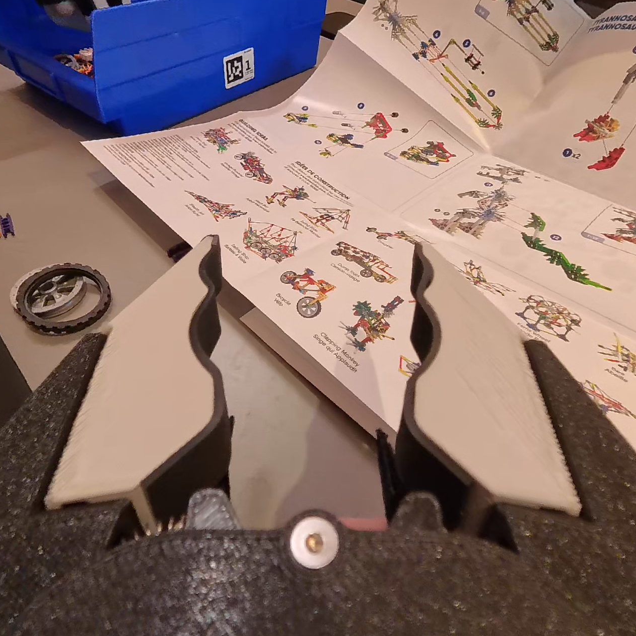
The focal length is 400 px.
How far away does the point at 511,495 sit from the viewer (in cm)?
6.4

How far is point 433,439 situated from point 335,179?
292mm

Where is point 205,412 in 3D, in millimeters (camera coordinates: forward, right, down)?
(75, -20, 16)

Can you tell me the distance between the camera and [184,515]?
72 mm

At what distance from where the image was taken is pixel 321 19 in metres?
0.43

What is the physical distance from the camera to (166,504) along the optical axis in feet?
0.22

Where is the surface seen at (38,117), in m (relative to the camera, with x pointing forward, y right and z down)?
(0.363, -0.261, -0.190)

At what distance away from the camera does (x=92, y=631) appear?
47mm

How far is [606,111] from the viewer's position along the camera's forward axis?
12.10 inches

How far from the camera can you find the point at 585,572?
5.5 centimetres

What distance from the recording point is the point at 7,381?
19.0 cm

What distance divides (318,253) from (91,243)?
0.503 feet

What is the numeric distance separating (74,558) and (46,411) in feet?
0.09

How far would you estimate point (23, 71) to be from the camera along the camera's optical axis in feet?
1.16

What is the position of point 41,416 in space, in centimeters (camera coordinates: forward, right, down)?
(7.3, -4.9, 1.7)
